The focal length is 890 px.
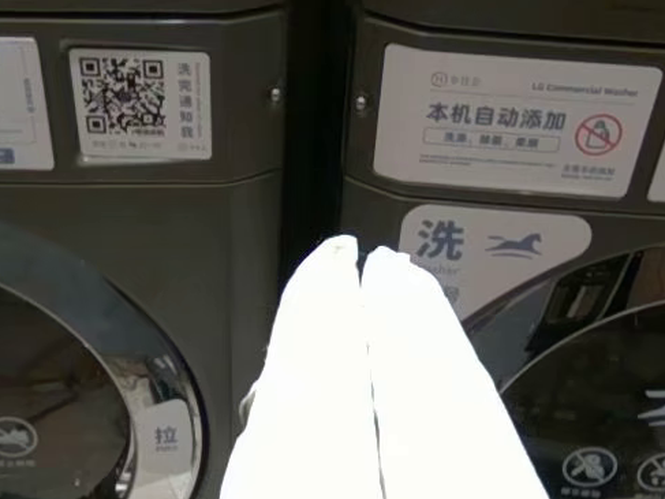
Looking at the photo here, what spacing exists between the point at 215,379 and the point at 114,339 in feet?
0.341

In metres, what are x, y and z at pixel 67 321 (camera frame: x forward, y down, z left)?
(0.793, 0.064, 0.238)

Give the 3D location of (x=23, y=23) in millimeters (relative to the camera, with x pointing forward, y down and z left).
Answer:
(624, -154, 213)

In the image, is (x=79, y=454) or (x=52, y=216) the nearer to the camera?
(x=52, y=216)

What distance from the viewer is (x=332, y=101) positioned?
721mm

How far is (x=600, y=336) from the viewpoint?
32.01 inches

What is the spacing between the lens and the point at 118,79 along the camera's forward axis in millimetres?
656

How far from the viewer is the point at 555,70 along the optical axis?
0.653 m

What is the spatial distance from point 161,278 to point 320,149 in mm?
172

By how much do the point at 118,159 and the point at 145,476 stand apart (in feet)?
1.218

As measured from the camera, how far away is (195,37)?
645mm

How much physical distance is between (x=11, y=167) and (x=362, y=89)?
27.3cm

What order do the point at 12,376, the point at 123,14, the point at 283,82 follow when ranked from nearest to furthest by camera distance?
the point at 123,14, the point at 283,82, the point at 12,376

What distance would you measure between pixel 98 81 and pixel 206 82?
0.077 meters

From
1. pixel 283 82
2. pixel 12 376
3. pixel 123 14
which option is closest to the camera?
pixel 123 14

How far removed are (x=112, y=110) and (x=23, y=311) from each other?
0.743 feet

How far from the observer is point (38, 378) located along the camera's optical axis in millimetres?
836

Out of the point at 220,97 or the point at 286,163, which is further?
the point at 286,163

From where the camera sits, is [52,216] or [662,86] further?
[52,216]

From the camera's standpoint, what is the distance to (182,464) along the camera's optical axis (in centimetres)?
90.2

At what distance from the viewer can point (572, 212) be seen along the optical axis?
2.362 ft

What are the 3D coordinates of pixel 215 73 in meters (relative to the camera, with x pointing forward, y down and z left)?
(0.663, -0.126, 0.086)

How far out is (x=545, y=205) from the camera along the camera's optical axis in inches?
28.23
